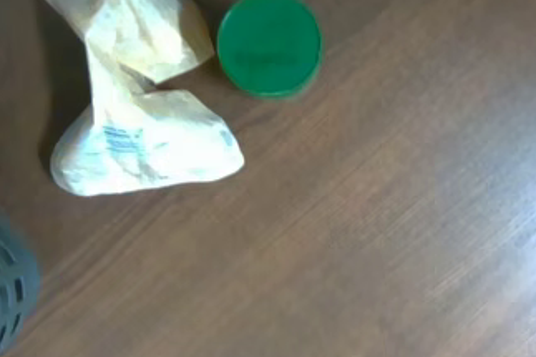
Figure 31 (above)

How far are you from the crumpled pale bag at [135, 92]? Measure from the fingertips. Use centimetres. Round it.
Roughly 30 centimetres.
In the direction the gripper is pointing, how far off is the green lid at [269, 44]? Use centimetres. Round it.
26 centimetres in the pointing direction.
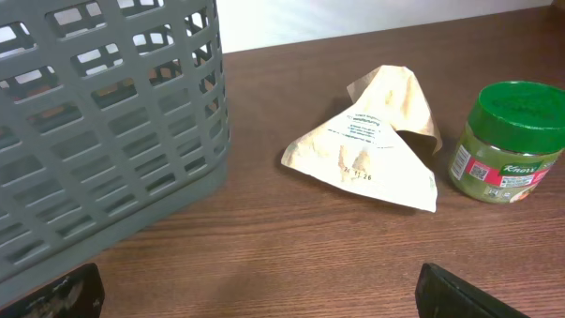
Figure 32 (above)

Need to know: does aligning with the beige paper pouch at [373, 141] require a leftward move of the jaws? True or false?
False
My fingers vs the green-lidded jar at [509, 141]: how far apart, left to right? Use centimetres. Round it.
It comes to 18 centimetres right.
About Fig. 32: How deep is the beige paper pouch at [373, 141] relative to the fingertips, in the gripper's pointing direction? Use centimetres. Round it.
18 centimetres forward.
